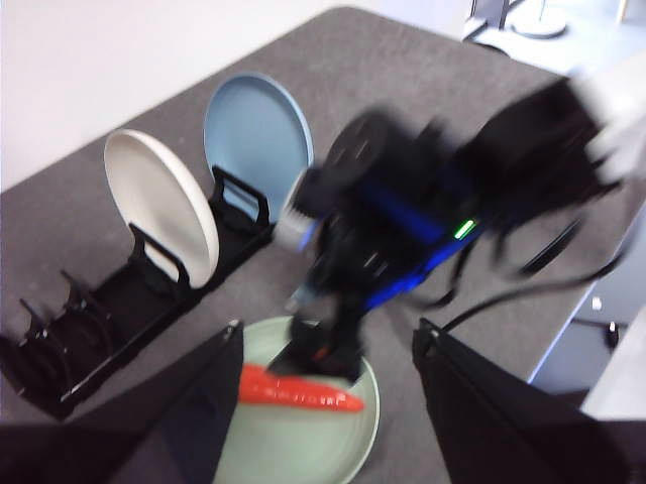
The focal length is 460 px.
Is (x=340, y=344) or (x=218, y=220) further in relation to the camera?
(x=218, y=220)

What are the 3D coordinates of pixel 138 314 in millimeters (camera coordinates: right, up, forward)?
(-239, -89, 575)

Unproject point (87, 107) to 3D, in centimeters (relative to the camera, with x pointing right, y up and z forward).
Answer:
(-41.9, 23.4, 79.5)

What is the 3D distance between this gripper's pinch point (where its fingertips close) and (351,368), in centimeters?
25.4

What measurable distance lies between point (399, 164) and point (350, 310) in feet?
0.400

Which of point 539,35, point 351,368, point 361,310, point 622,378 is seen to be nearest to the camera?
point 361,310

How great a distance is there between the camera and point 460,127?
0.787m

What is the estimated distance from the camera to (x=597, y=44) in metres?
2.552

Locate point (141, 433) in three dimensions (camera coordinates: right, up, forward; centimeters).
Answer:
(-3.1, -3.1, 7.6)

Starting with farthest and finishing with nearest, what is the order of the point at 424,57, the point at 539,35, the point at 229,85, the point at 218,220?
1. the point at 539,35
2. the point at 424,57
3. the point at 218,220
4. the point at 229,85

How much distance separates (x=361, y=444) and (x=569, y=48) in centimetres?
275.9

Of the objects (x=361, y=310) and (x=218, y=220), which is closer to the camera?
(x=361, y=310)

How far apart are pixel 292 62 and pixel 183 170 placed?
0.590 metres

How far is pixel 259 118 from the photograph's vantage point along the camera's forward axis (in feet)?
2.045

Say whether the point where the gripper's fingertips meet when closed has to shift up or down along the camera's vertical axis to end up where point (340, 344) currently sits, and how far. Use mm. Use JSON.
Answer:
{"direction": "down", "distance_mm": 49}

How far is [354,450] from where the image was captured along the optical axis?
459 millimetres

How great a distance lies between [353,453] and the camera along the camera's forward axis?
45.7 centimetres

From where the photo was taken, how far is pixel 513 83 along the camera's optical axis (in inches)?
34.02

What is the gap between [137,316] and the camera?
1.880 ft

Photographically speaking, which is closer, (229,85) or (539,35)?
(229,85)

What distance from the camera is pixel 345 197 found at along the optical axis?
0.285 meters

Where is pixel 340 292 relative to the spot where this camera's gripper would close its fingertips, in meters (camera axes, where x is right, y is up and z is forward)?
(0.006, -0.007, 0.208)

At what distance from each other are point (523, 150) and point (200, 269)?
1.313 feet

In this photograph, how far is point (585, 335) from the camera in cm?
137.2

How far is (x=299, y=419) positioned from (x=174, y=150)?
1.707 ft

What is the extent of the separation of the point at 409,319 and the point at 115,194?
1.309 ft

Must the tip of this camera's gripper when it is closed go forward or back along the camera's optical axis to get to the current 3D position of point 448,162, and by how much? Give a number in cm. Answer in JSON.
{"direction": "forward", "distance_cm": 16.1}
